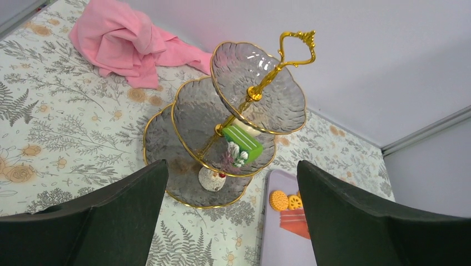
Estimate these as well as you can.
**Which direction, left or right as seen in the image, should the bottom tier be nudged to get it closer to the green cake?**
right

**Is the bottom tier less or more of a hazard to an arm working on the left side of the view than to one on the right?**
more

